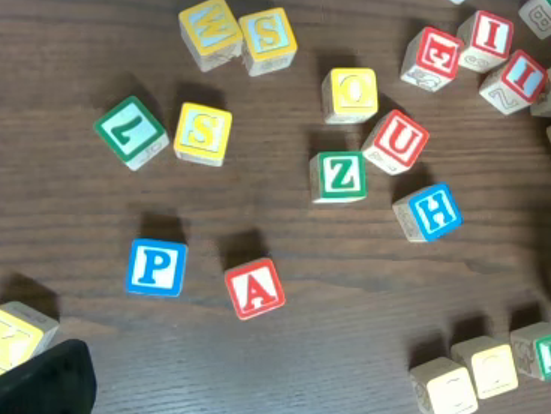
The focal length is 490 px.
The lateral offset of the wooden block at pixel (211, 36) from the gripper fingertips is 6.9 cm to the left.
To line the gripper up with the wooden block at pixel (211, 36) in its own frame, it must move 2.9 cm up.
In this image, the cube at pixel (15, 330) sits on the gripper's left.
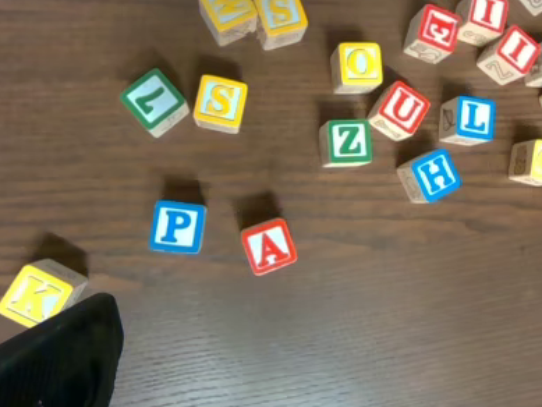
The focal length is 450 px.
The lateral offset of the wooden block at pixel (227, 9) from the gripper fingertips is 7.1 cm to the left.
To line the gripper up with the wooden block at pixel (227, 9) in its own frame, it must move 3.1 cm up.
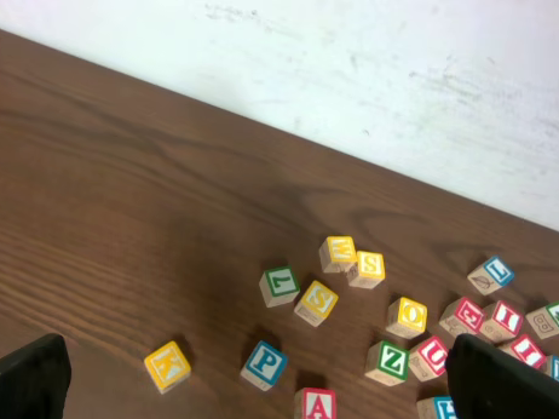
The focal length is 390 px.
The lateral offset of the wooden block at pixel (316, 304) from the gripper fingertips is 6.0 cm to the right.
